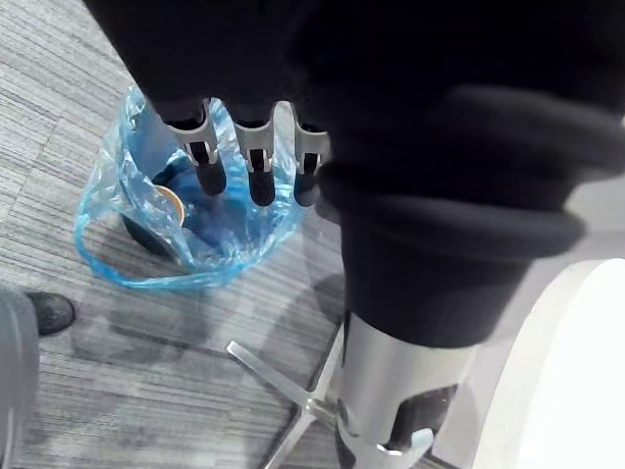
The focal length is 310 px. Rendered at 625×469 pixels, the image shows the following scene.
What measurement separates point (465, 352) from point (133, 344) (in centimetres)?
60.0

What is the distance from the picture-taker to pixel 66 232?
0.493 m

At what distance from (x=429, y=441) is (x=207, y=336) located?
57.7 centimetres

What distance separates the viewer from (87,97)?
0.518 meters

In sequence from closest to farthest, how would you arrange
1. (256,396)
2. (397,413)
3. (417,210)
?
(417,210), (397,413), (256,396)

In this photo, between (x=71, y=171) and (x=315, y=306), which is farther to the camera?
(x=315, y=306)

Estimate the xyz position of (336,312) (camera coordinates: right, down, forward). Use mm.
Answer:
(61, 199, 770)

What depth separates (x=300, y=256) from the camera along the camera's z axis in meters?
0.722

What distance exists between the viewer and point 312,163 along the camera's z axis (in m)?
0.147

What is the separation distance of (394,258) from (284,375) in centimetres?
69.1

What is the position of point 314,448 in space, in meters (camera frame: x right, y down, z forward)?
(0.004, 0.496, 0.697)

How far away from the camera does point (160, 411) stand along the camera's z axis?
547 mm

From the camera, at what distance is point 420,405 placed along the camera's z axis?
77mm

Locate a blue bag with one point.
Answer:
(119, 193)

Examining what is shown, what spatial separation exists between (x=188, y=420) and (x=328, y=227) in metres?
0.500

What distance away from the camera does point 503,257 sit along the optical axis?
59mm

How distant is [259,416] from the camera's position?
2.101 feet
